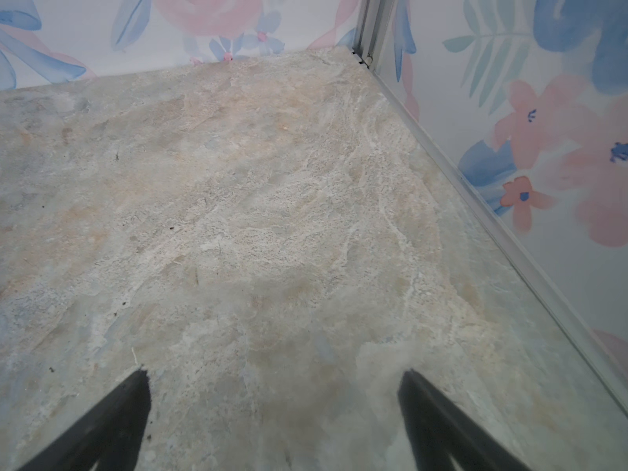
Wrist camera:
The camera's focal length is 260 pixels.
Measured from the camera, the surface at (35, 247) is 7.2 in away.
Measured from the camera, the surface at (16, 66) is 11.1 in away.
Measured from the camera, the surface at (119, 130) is 10.3 in away.
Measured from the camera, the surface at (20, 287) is 6.5 in away.
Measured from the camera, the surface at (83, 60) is 12.2 in away.
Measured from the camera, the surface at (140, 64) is 13.1 in away.
